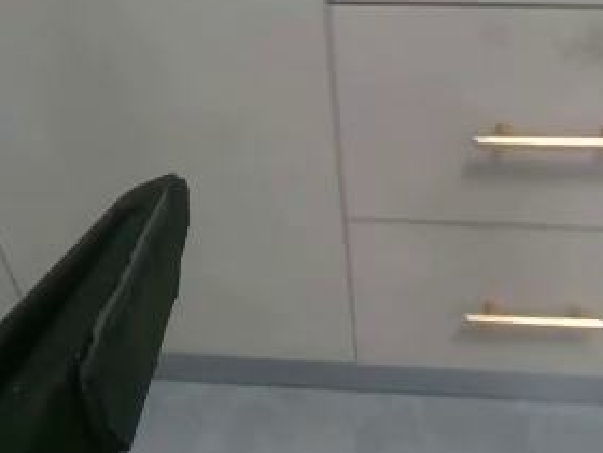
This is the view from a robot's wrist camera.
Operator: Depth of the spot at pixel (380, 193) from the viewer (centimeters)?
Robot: Depth: 68.1 centimeters.
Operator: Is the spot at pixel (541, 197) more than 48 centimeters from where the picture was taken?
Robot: Yes.
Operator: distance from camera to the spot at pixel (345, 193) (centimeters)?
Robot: 69.0 centimeters.
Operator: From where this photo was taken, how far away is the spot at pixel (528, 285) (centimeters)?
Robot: Close to 70.9 centimeters.
